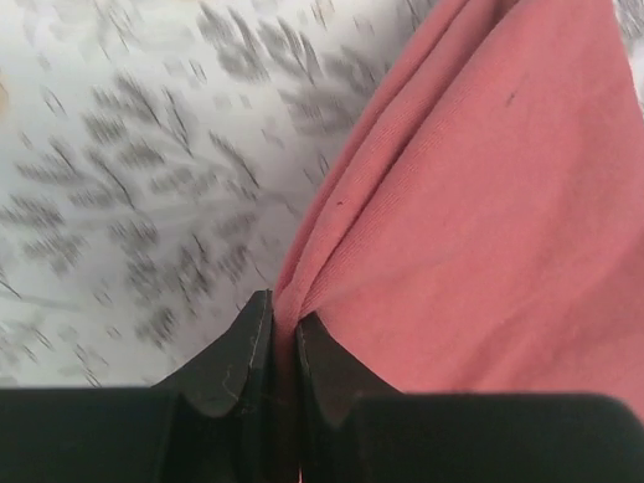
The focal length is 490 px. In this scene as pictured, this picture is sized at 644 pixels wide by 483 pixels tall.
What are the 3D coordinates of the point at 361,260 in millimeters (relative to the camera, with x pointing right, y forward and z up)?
(13, 162, -6)

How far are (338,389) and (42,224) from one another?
15.4 centimetres

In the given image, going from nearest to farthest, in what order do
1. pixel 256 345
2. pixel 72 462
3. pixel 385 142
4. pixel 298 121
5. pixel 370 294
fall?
pixel 72 462 < pixel 256 345 < pixel 385 142 < pixel 370 294 < pixel 298 121

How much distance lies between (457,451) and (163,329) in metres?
0.181

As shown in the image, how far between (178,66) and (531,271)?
0.161m

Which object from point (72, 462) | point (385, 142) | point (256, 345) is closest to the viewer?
point (72, 462)

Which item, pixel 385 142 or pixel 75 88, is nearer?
pixel 385 142

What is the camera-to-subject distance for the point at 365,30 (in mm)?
193

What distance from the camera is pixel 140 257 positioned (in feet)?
0.621

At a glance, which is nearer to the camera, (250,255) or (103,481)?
(103,481)

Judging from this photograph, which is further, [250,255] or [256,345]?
[250,255]

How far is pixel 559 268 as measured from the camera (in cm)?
20.7

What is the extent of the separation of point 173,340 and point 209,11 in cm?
13.0

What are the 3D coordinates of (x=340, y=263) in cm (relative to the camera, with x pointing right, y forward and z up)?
(0.6, 15.6, -0.7)

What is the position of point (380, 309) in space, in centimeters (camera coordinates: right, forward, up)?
(2.0, 17.4, -2.4)

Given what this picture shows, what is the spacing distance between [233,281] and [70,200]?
7.1 cm

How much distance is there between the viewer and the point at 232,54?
184 mm

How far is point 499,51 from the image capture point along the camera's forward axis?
15.9 centimetres

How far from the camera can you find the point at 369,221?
15.7cm

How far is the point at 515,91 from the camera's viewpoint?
171 mm

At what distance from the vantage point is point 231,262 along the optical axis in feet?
0.645

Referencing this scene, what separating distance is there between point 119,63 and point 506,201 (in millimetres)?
153

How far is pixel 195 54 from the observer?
0.597 feet
